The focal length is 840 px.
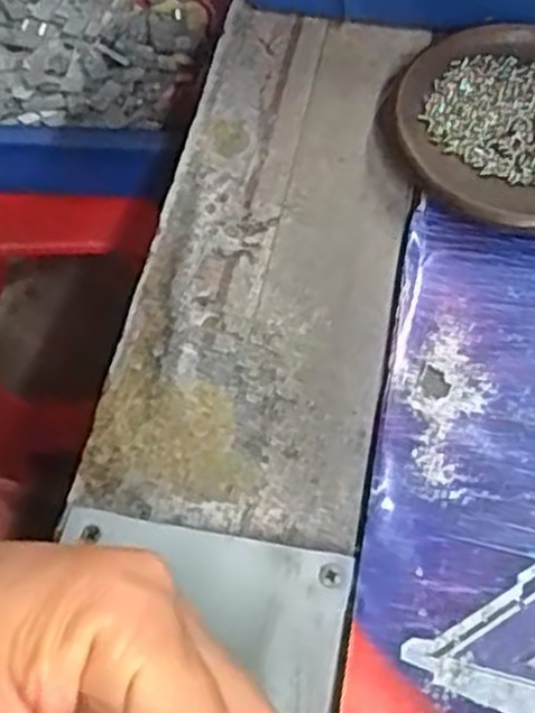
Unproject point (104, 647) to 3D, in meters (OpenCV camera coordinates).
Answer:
(-0.033, 0.059, 0.184)

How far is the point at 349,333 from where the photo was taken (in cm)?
31.5

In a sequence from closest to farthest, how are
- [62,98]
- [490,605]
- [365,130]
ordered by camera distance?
[490,605], [365,130], [62,98]

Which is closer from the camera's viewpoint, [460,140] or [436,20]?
[460,140]

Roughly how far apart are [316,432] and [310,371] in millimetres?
24

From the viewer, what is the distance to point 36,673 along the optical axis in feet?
0.612

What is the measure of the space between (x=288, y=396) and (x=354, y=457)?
3.3 centimetres

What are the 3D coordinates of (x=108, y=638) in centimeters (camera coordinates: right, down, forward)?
(-3.2, 5.8, 18.4)

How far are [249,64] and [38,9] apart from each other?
1.059 ft

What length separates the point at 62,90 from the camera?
1.992ft

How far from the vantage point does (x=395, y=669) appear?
258 mm

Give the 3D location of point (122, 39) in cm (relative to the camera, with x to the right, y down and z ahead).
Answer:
(-10.7, -23.8, 62.4)

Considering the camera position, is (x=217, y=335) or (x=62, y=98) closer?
(x=217, y=335)

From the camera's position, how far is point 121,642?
0.603ft

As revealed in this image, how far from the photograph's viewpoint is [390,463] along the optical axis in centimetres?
28.5

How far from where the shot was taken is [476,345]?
30.5 centimetres

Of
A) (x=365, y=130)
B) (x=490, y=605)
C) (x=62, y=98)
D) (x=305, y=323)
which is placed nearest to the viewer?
(x=490, y=605)

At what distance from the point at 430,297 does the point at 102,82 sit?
15.11 inches

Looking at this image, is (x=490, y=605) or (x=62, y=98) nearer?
(x=490, y=605)

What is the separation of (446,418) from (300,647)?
9.0cm

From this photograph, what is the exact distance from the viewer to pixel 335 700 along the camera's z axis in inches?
10.04

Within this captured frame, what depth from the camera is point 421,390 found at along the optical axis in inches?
11.78

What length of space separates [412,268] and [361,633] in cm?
13.5
